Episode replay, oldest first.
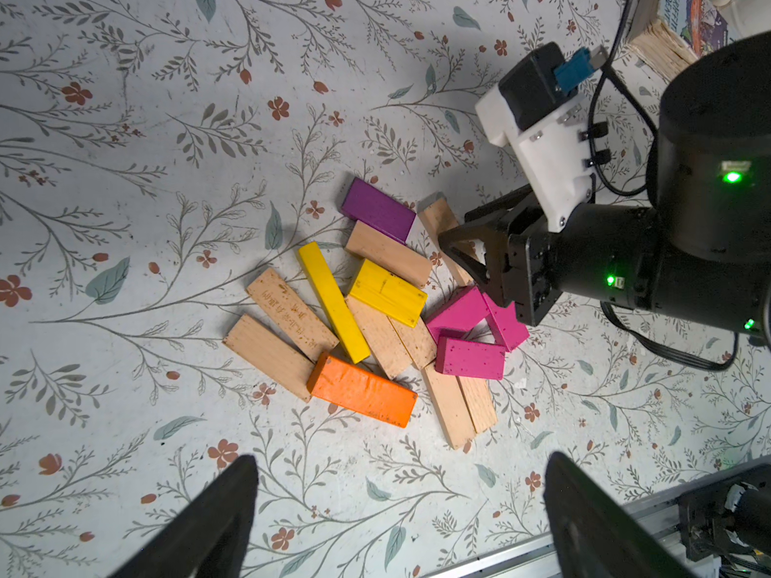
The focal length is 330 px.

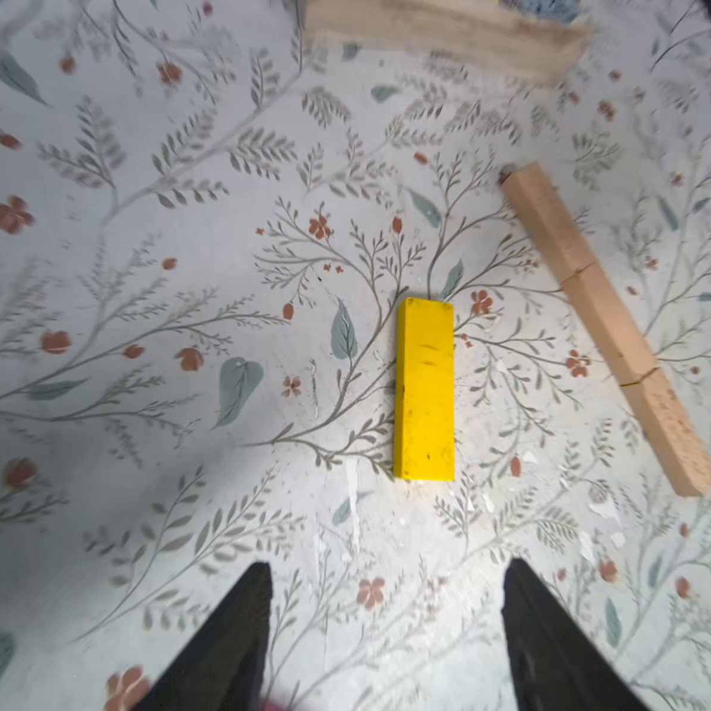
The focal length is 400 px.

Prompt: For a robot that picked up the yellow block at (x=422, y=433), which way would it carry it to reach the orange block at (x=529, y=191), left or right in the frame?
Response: right

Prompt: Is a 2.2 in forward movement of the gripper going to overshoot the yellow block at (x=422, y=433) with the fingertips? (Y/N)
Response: N

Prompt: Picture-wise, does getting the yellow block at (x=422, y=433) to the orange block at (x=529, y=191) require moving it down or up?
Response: up

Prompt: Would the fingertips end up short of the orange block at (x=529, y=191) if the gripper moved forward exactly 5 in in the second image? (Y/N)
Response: Y

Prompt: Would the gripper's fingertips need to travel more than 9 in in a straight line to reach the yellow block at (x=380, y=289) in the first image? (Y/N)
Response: N

